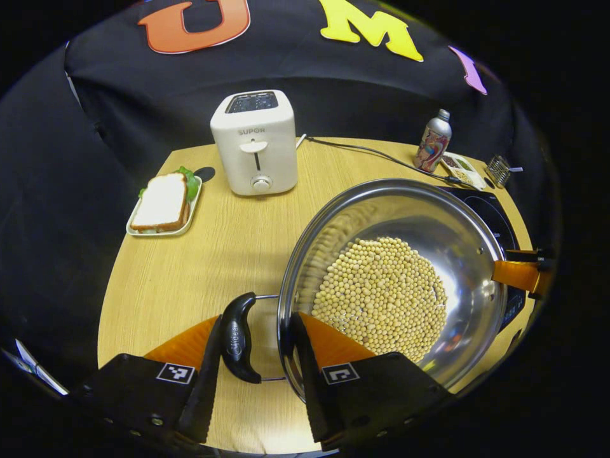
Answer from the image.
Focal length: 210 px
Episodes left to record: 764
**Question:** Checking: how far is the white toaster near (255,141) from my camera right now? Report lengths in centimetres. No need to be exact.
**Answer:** 22cm

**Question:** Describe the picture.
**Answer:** A wide-angle view shows gripper jaws over a wooden table with a metal pan of round beige beans, a white toaster, a sandwich on a small dish and a bottle, against black cloth.

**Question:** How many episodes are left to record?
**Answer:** 764 episodes

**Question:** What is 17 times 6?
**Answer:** 17 times 6 is 102.

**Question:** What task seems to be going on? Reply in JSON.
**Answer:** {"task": "handling a metal pan of beans by its handles"}

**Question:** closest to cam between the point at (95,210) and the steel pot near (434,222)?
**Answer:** The steel pot near (434,222)

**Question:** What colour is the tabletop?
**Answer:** The tabletop is a light yellowish wood colour.

